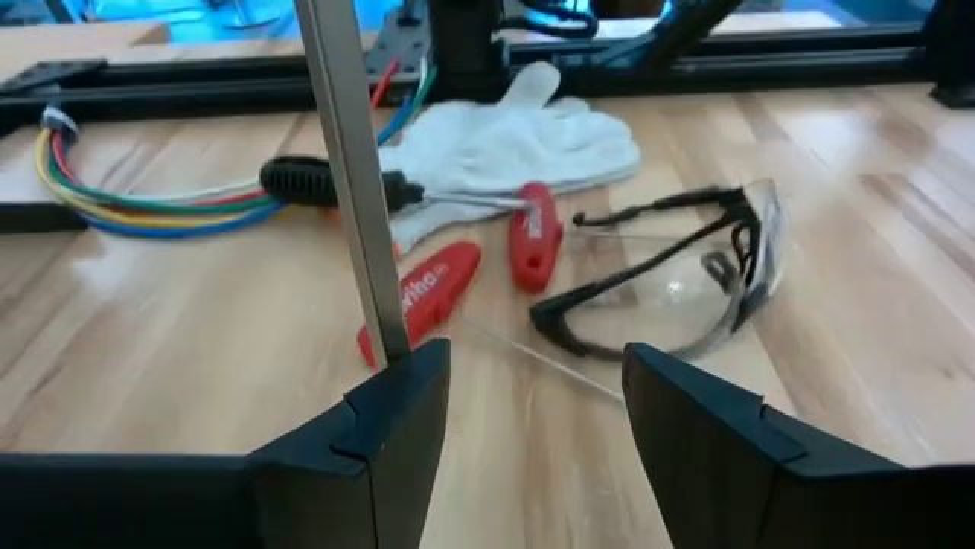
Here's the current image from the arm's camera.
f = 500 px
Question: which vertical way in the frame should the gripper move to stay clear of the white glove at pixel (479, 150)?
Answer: down

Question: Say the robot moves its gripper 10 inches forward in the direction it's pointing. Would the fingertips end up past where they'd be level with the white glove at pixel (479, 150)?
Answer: yes

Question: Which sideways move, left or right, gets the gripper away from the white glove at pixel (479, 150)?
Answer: right

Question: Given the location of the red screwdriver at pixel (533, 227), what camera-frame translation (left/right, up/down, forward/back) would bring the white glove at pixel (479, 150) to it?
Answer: right 1 inch / down 2 inches / back 2 inches

